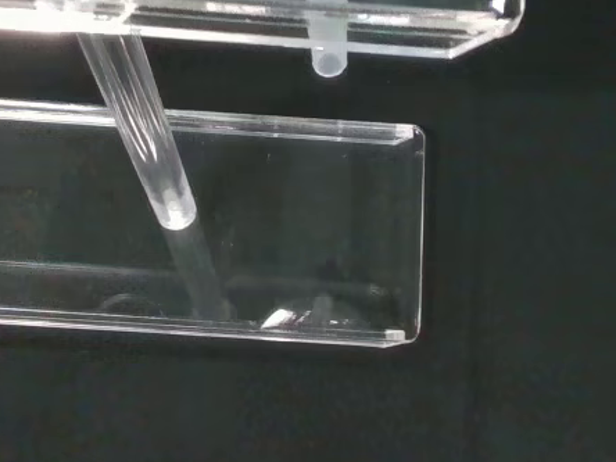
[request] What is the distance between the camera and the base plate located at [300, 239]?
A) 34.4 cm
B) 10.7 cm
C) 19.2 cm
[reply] A) 34.4 cm
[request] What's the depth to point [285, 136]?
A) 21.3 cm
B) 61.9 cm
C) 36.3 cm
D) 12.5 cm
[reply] C) 36.3 cm
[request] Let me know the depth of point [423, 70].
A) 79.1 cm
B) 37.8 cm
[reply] B) 37.8 cm
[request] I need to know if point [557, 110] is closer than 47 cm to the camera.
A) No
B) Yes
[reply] B) Yes
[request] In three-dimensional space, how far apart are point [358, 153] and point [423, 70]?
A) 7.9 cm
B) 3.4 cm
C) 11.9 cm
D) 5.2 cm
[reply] D) 5.2 cm
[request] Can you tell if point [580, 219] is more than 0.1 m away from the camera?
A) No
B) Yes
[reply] B) Yes
